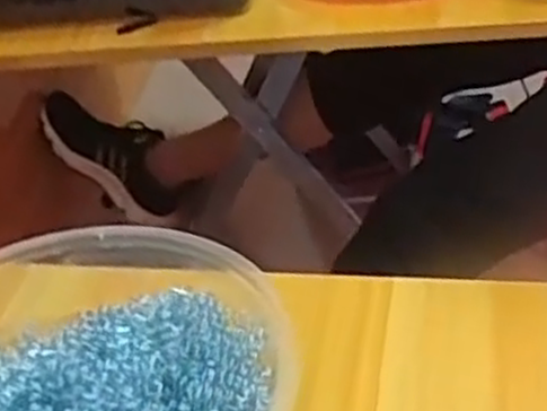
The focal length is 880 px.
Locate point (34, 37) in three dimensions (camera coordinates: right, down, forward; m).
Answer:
(-0.203, -0.145, 0.802)

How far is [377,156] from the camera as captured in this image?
49.59 inches

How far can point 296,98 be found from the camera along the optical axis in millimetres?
1150

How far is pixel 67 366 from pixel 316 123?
0.845 metres

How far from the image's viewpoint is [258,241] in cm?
133.9

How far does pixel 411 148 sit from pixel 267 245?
262mm

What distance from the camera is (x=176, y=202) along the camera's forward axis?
4.259ft

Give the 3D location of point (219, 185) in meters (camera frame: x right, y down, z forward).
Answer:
(-0.074, -0.028, 1.280)

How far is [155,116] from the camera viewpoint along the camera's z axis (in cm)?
143.2

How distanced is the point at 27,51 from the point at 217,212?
1.802 ft

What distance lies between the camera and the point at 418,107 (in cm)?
118.9

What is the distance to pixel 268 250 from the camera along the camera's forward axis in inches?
52.94

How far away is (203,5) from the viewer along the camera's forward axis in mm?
802

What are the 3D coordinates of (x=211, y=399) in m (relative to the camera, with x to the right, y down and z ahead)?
(-0.025, 0.080, 0.371)

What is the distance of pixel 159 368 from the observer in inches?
14.61

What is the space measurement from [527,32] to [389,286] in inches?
13.94
